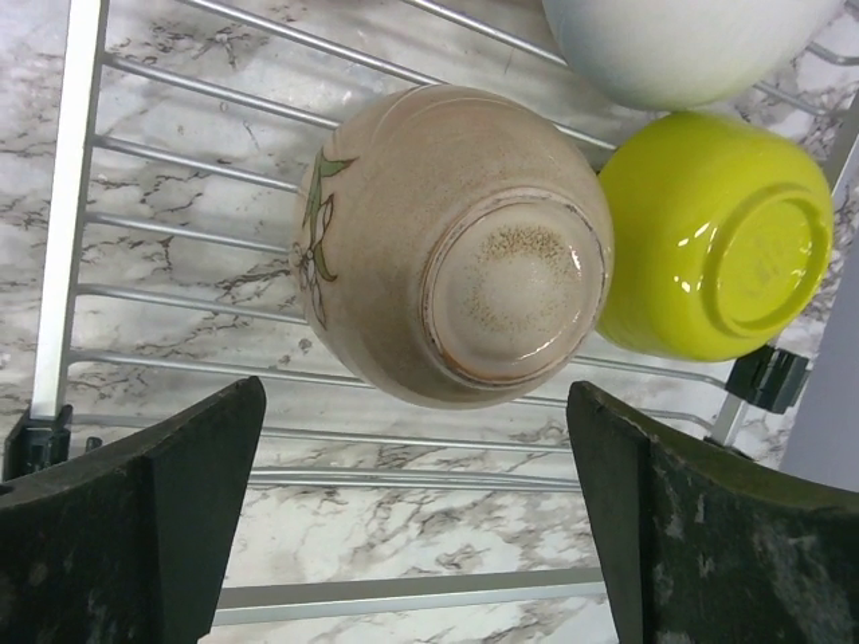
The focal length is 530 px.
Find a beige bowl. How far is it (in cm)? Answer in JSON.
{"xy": [451, 258], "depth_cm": 14.0}
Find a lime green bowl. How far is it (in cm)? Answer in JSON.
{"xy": [720, 207], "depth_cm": 18.8}
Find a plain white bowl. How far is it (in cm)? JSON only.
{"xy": [658, 54], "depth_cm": 17.2}
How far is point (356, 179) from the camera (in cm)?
14.8
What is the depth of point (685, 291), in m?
0.197
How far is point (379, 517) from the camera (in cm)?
29.6
